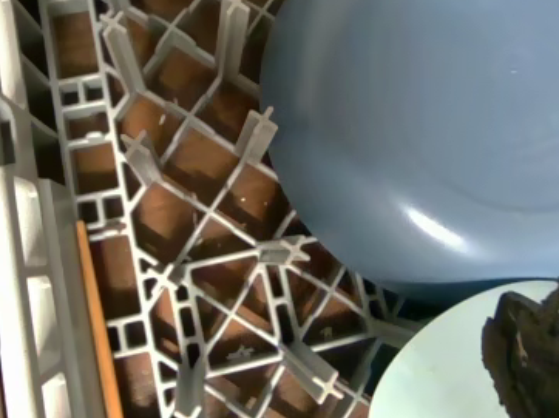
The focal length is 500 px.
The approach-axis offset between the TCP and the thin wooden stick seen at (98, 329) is 12.0 centimetres.
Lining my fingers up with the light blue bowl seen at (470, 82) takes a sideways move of 9.5 centimetres to the right.
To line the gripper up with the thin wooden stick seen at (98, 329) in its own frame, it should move 6.9 centimetres to the left and 11.2 centimetres down.
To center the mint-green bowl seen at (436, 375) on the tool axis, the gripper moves 7.6 centimetres to the right and 8.2 centimetres down.
